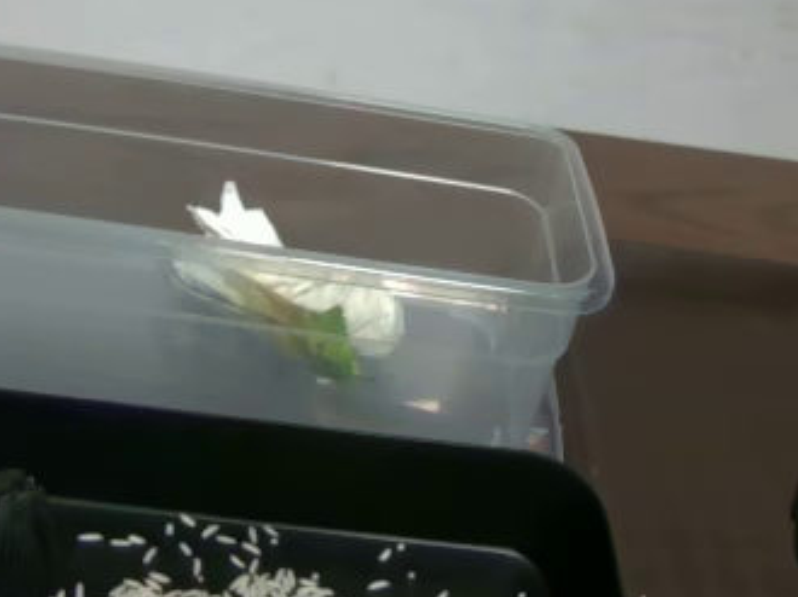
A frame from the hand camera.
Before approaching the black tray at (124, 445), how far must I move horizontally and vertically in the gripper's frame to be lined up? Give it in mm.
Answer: Left by 99 millimetres / down by 110 millimetres
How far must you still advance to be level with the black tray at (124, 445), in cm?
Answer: Roughly 13.5 centimetres
